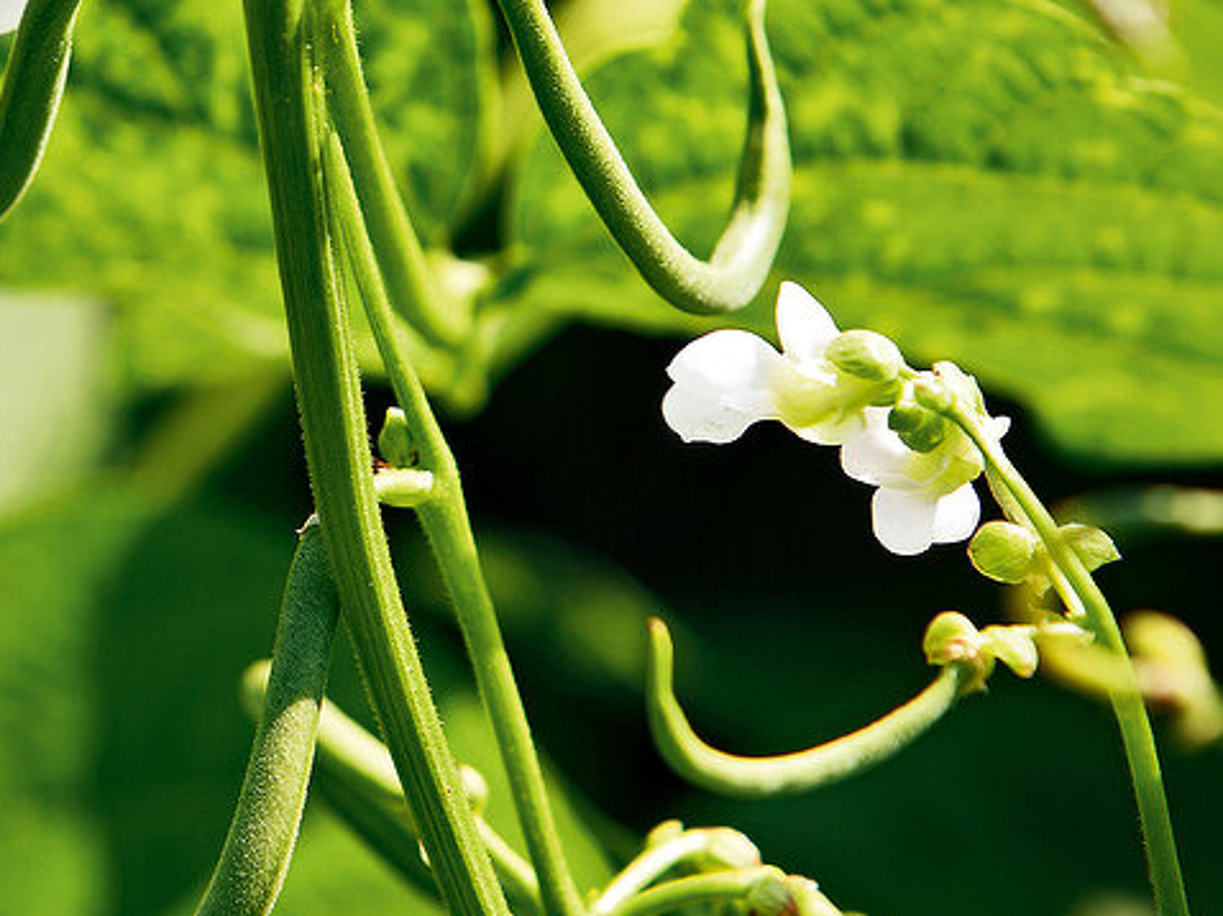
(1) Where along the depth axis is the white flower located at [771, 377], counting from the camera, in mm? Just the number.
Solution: 300
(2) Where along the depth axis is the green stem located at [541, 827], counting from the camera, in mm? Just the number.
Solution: 293
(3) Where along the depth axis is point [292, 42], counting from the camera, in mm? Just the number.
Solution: 279
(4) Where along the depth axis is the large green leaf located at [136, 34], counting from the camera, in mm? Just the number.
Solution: 365
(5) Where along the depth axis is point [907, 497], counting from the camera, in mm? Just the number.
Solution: 298
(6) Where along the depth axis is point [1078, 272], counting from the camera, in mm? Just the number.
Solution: 363
